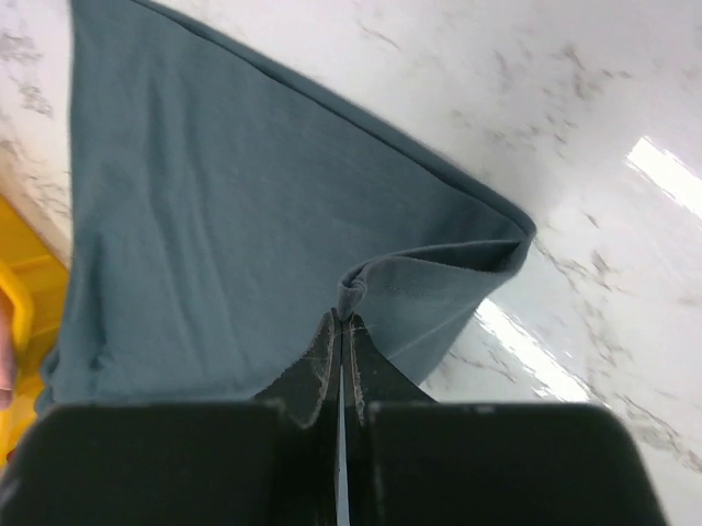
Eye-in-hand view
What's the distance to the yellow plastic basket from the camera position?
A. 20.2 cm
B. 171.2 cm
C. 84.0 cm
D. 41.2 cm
D
